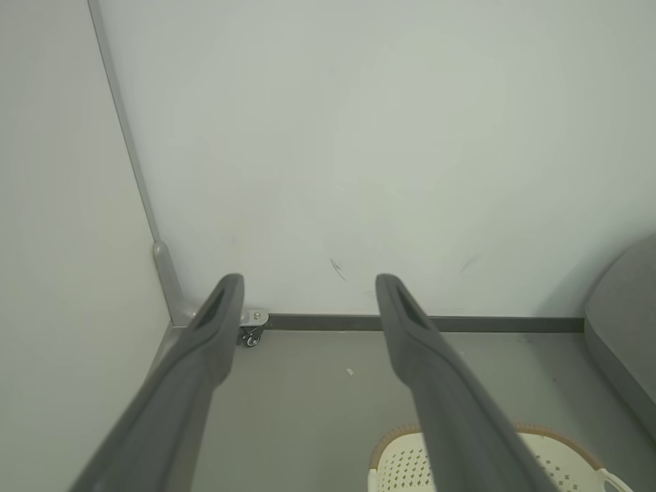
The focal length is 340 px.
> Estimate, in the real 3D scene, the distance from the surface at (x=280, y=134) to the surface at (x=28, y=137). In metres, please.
0.324 metres
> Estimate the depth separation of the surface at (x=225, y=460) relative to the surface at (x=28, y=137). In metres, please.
0.181 metres
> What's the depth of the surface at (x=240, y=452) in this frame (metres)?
0.528 metres
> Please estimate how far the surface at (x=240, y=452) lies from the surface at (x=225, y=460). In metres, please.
0.026 metres
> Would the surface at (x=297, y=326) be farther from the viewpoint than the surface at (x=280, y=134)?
yes
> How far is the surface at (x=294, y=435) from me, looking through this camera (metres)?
0.559 metres
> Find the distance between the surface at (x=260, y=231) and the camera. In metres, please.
0.634 metres
